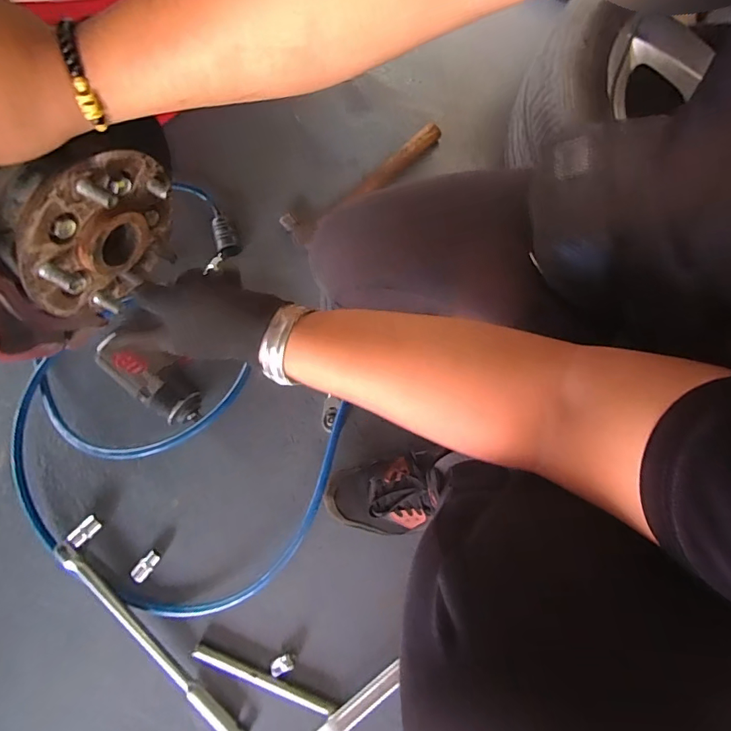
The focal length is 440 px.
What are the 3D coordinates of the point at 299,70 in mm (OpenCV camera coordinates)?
(-40, -181, 258)

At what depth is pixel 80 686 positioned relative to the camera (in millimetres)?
628

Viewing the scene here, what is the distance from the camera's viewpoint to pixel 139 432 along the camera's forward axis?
729 mm

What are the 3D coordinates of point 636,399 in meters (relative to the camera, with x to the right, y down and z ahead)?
(0.145, 0.017, 0.228)

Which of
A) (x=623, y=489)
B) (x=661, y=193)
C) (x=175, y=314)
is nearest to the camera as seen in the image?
(x=623, y=489)

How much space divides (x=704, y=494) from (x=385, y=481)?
17.64 inches

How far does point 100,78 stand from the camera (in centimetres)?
25.3

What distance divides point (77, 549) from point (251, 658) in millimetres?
280

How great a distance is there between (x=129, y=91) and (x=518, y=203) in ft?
1.10

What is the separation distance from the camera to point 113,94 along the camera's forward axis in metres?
0.26

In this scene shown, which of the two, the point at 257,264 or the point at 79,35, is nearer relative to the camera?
the point at 79,35

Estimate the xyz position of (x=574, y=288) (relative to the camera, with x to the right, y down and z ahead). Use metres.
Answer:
(0.176, -0.065, 0.355)

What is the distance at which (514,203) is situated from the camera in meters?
0.42

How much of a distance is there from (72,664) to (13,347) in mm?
516

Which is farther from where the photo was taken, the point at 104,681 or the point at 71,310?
the point at 104,681

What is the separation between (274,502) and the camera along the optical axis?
25.82 inches

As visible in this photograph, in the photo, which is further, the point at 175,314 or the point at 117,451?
the point at 117,451

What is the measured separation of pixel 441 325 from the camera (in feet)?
1.11

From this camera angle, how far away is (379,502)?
0.60 meters

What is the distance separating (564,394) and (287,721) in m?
0.60

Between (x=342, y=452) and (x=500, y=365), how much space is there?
39.6cm

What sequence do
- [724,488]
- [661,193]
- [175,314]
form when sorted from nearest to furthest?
1. [724,488]
2. [661,193]
3. [175,314]

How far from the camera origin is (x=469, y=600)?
26.1 centimetres
